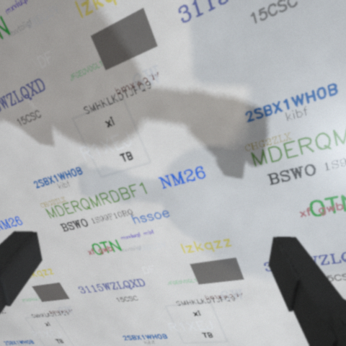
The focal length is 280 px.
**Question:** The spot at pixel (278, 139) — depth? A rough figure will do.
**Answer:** 15 cm

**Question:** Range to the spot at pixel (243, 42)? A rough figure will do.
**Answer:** 14 cm

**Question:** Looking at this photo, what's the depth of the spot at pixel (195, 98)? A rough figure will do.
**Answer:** 15 cm

